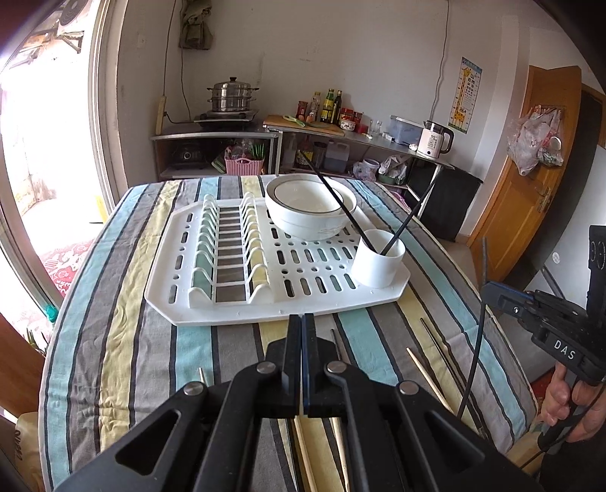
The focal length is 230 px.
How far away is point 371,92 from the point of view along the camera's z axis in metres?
1.26

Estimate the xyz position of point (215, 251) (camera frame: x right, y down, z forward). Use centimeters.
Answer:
(-13.0, -1.3, 34.5)

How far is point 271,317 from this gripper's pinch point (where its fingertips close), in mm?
144

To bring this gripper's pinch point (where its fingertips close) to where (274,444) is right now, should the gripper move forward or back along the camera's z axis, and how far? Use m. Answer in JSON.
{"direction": "forward", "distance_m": 0.040}

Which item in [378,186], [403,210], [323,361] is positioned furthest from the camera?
[378,186]

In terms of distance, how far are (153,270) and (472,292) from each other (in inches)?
22.10

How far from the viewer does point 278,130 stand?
1071 mm

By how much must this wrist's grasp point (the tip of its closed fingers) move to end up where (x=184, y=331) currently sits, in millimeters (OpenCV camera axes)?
(-138, 51, 117)

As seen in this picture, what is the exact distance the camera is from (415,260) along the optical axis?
414mm

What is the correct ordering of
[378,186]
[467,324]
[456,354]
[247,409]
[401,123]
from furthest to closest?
1. [401,123]
2. [378,186]
3. [467,324]
4. [456,354]
5. [247,409]

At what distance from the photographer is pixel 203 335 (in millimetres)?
249

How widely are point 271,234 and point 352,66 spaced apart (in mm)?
1528

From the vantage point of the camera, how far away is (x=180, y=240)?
1.162 feet

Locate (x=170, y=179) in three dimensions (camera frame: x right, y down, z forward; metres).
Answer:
(-0.803, -0.503, 1.226)

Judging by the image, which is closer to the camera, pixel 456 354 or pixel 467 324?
pixel 456 354

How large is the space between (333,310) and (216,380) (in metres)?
0.16

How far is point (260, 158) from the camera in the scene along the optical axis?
1.20m

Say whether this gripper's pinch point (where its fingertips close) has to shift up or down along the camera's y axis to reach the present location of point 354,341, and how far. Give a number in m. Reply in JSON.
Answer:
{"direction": "down", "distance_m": 0.067}

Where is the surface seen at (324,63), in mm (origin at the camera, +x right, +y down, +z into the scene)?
(164, -1315, 1141)

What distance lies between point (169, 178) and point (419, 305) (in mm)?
1420

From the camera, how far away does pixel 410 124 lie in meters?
1.22

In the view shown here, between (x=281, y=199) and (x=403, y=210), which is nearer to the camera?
(x=281, y=199)

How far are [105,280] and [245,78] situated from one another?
1.55 meters

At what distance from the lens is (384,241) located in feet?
1.11

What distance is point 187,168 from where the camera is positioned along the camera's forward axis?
123.7 centimetres

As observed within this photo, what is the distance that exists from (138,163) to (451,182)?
217.3 centimetres

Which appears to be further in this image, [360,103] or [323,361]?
[360,103]
